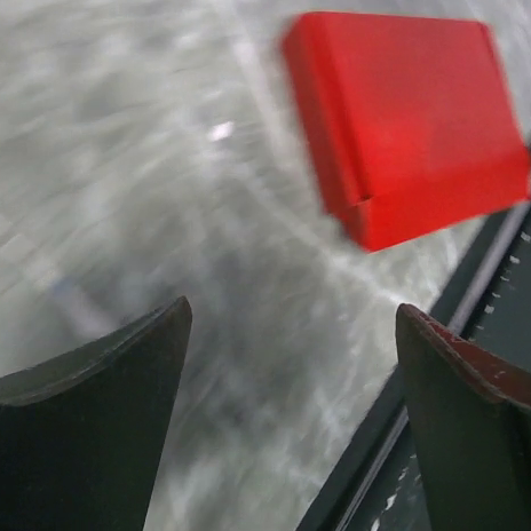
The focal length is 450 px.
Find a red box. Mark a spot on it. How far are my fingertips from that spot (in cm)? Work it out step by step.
Where the fingertips would meet: at (290, 312), depth ≈ 14.9 cm
Red box: at (418, 150), depth ≈ 20.0 cm
Forward = object depth - fingertip depth = 20.0 - 14.9 = 5.1 cm
Right of the fingertips ≈ 5.5 cm
Down from the fingertips ≈ -6.6 cm
Straight-line distance = sqrt(forward^2 + right^2 + down^2) = sqrt(5.1^2 + 5.5^2 + (-6.6)^2) = 10.0 cm
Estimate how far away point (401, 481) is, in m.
0.210
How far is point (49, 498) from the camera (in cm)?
7.1
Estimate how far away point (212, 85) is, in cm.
18.2
